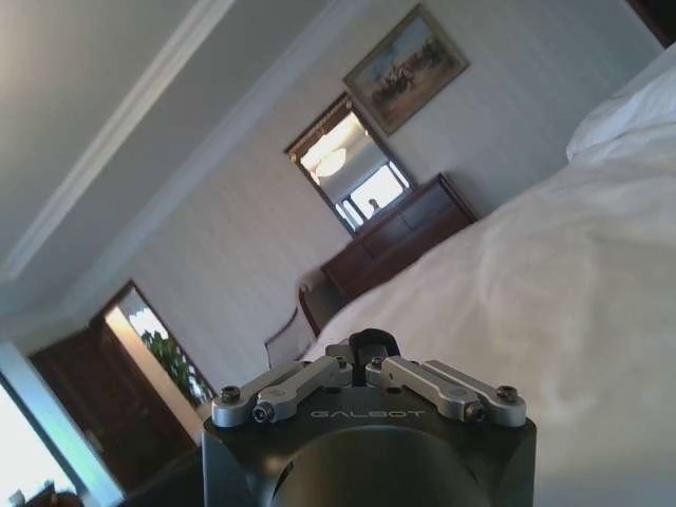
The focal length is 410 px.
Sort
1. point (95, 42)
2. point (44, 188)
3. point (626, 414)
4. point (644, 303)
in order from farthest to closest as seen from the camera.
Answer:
point (44, 188) > point (95, 42) > point (644, 303) > point (626, 414)

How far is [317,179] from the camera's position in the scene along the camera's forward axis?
3.618 meters

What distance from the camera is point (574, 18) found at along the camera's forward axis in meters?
2.818

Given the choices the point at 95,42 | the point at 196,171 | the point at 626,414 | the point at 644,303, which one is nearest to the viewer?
the point at 626,414

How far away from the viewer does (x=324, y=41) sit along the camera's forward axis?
11.074ft

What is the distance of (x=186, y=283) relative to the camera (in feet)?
14.206

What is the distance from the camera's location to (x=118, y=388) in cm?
467.6

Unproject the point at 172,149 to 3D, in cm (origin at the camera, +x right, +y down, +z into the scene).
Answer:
(-137.4, -92.7, 353.0)

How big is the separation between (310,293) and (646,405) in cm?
292.9

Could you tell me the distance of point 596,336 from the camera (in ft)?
1.031

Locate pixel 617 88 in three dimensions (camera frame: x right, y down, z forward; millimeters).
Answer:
(1936, -1157, 2797)

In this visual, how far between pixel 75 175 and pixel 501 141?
3.237m

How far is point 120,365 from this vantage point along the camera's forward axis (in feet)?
15.776

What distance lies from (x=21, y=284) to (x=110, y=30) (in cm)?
264.6

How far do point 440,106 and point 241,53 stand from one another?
61.38 inches

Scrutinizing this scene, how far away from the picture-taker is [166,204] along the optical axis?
412.2 centimetres

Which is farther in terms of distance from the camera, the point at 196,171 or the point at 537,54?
the point at 196,171

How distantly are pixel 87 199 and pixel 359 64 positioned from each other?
8.006 ft

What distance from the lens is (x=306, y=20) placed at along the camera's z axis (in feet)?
10.573

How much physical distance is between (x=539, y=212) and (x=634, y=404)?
1.897 ft

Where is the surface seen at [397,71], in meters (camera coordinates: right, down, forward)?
(0.507, -1.470, 3.248)

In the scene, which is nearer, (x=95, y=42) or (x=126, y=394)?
(x=95, y=42)

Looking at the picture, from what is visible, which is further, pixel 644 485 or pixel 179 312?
pixel 179 312
